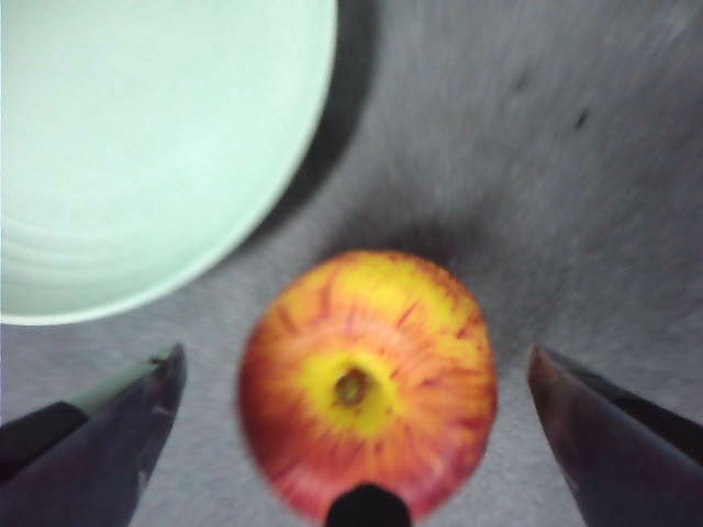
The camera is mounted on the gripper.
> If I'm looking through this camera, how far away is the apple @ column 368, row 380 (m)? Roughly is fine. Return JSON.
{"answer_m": 0.12}
